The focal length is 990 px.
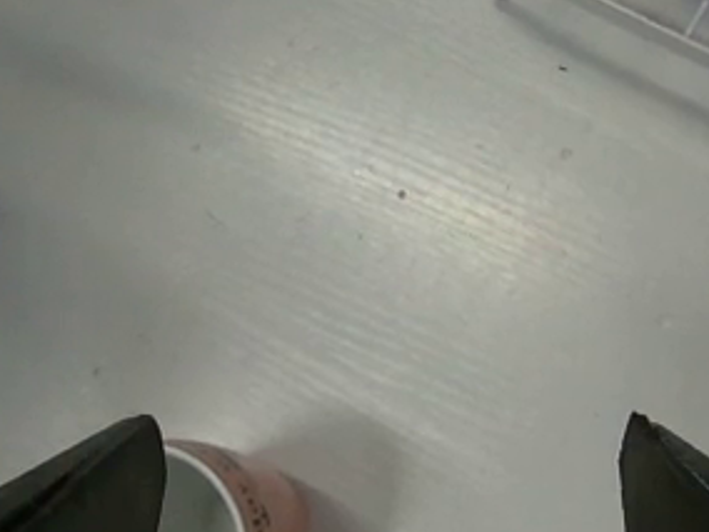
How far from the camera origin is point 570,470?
0.344 m

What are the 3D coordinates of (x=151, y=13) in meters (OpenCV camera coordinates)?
(-0.084, -0.104, 0.420)

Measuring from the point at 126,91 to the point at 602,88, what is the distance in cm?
19.5

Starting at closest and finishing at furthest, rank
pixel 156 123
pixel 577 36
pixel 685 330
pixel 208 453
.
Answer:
pixel 208 453 → pixel 685 330 → pixel 577 36 → pixel 156 123

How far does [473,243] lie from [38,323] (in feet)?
0.603

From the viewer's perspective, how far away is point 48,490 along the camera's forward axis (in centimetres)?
11.5

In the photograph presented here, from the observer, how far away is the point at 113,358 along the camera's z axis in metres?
0.402

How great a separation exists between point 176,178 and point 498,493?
0.589 ft

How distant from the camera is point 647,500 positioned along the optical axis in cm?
12.9

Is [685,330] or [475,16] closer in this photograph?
[685,330]

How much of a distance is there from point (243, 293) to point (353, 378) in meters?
0.056

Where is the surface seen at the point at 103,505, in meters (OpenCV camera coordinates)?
(-0.032, 0.031, 0.127)

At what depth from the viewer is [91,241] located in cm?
41.3

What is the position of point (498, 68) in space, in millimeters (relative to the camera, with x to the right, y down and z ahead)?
(55, -75, 375)

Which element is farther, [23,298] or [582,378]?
[23,298]

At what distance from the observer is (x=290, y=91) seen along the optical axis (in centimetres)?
39.7

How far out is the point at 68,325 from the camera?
0.410 m

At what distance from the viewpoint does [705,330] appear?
0.339m

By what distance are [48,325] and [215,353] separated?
7.6cm

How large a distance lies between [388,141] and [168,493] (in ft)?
0.507

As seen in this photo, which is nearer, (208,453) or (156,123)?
(208,453)

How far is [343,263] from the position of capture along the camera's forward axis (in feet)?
1.248

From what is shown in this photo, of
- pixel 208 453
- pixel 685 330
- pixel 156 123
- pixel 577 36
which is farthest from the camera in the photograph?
pixel 156 123
